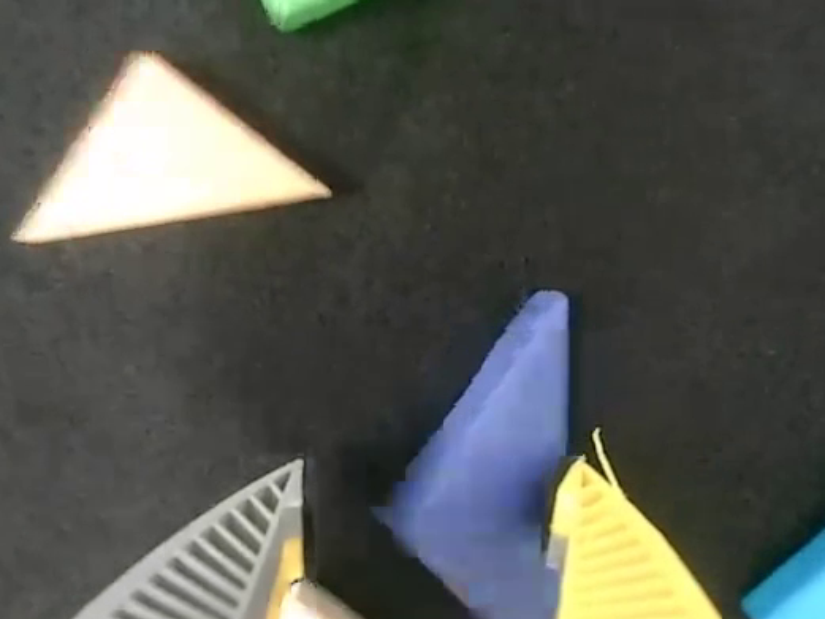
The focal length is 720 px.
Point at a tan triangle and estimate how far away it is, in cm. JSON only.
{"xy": [162, 157], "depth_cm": 10.7}
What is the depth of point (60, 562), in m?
0.121
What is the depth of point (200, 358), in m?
0.113
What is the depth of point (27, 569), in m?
0.122
